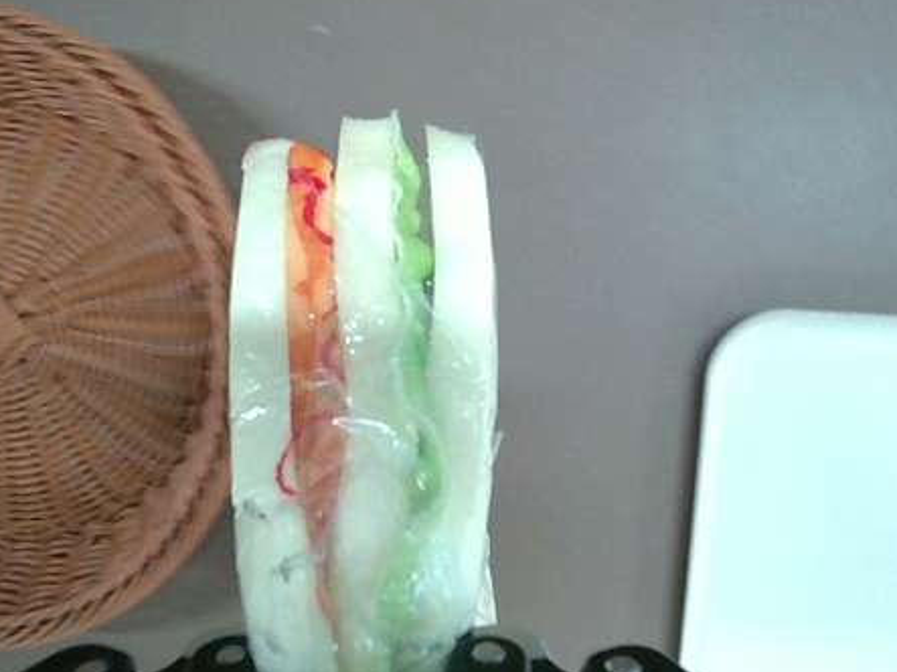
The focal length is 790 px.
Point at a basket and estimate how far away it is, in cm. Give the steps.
Position in the image: (11, 306)
Endpoints: (1, 647), (16, 10)
Size in pixels = sqrt((16 - 1)^2 + (647 - 10)^2) = 637 px
Real size ≈ 28.3 cm
Depth = focal length * real size / size in pixels = 790 * 28.3 / 637 = 35.1 cm
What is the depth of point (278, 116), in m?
0.375
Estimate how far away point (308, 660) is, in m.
0.114
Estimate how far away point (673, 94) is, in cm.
35.4
